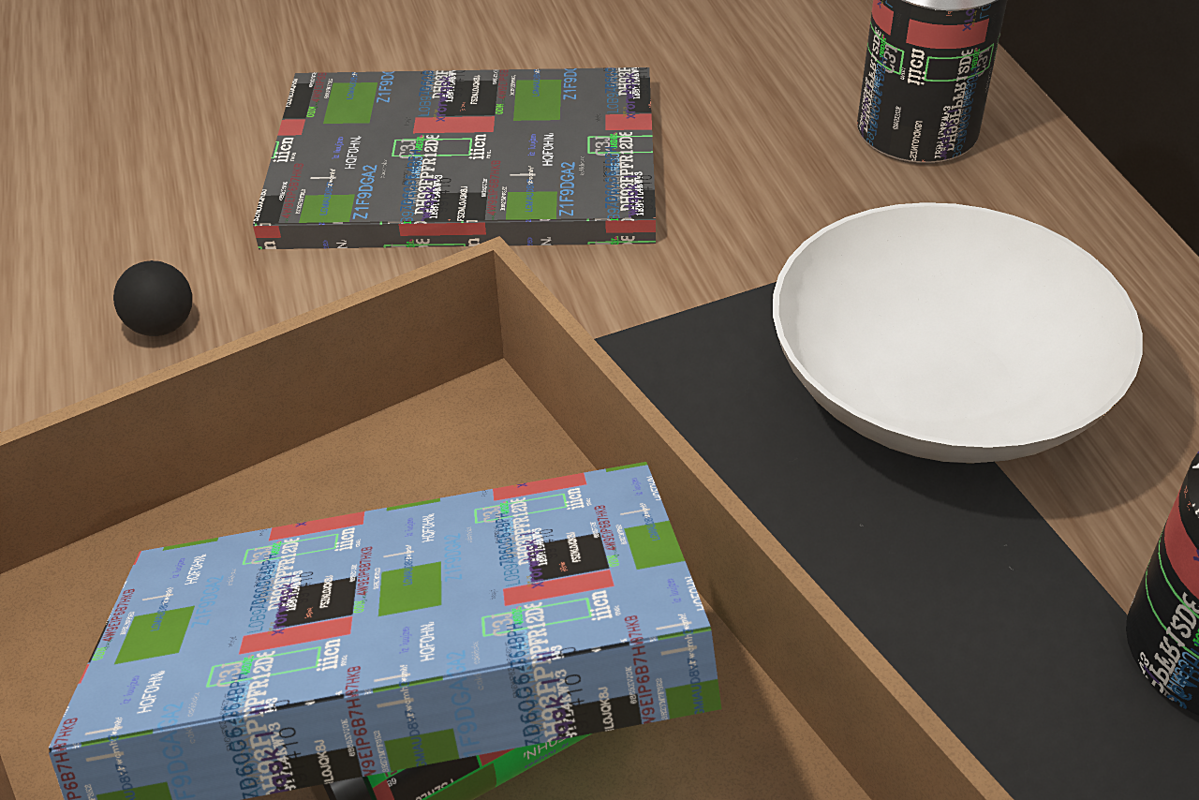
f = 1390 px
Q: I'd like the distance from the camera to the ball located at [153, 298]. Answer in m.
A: 0.717 m
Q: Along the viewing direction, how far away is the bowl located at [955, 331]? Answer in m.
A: 0.728 m
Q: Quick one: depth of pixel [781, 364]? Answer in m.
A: 0.719 m
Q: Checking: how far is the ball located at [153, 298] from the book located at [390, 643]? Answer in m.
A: 0.341 m
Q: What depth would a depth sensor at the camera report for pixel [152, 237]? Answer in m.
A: 0.804 m
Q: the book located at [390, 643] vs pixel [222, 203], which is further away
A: Pixel [222, 203]
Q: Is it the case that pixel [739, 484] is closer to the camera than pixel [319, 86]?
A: Yes
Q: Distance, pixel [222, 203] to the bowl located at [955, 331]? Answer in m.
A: 0.428 m
